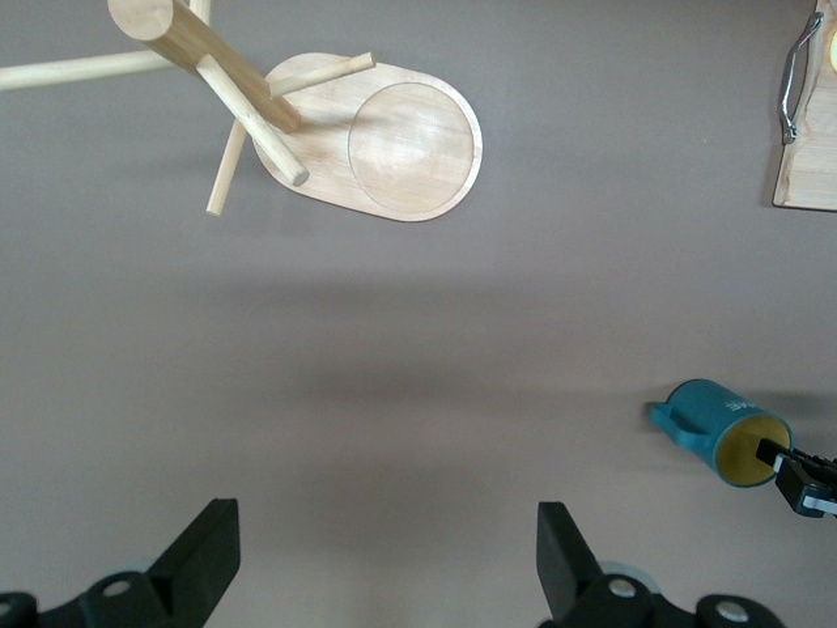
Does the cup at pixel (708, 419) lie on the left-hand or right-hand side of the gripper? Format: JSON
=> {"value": "right"}
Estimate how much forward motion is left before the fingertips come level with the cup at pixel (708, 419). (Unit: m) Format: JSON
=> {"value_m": 0.330}
